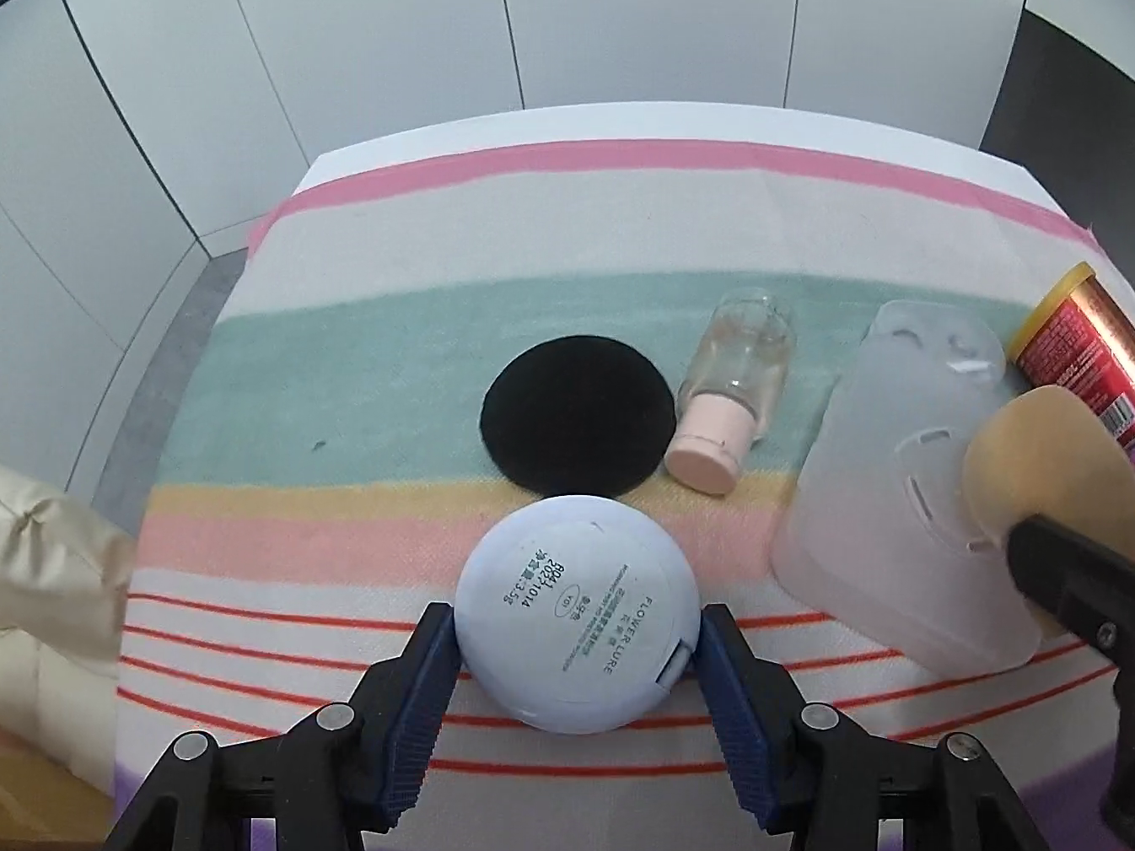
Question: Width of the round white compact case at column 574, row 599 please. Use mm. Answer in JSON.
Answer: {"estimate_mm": 56}

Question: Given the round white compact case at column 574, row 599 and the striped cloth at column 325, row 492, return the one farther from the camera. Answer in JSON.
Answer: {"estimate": "striped cloth"}

